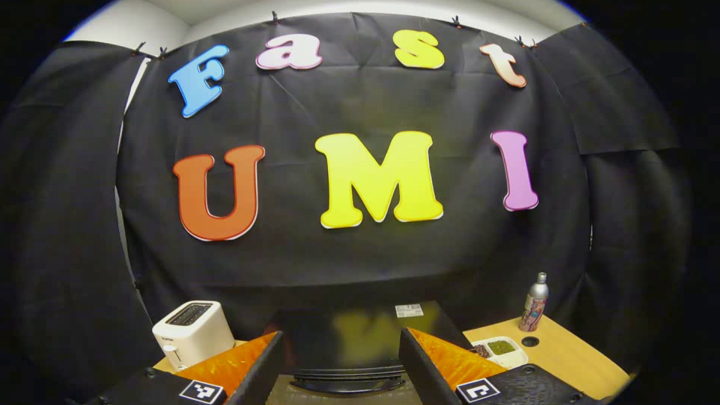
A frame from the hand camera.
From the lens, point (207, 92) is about 0.617 m away.
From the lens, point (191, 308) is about 0.426 m away.
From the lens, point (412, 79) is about 0.670 m away.
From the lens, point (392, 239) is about 0.616 m away.
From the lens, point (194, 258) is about 0.558 m away.
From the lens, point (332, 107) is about 0.659 m away.
